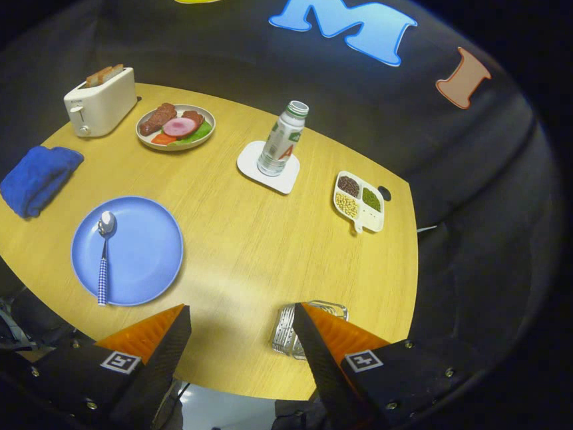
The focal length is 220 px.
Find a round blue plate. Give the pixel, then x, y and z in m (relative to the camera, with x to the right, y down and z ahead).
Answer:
(140, 252), at (-0.232, 0.069, 0.290)

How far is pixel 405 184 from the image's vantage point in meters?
0.70

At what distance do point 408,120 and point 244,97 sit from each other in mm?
515

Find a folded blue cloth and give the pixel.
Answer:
(39, 178)

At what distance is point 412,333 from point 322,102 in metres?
0.76

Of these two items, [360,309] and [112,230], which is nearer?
[112,230]

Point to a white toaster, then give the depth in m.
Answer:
(100, 102), 0.293 m

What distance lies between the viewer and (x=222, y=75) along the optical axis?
1.760 feet

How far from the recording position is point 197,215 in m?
0.37

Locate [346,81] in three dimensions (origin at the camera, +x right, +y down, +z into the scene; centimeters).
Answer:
(18.6, -41.5, 47.6)

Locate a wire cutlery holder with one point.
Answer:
(286, 329)

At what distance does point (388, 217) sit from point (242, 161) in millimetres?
417

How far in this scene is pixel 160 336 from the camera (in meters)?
0.09

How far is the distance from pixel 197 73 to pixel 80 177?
0.53 m

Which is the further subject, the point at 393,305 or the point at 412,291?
the point at 412,291

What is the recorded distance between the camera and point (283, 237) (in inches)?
16.23

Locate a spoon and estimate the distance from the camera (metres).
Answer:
[104,257], 0.248 metres

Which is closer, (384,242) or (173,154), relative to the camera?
(173,154)

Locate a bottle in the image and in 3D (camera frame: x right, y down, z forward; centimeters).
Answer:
(281, 140), at (-0.4, -16.0, 38.7)

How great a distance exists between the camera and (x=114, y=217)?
293mm

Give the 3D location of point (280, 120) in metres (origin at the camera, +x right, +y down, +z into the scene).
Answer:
(-0.004, -0.196, 0.361)

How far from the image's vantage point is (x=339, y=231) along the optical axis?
1.546 feet

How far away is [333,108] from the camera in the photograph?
56.5cm
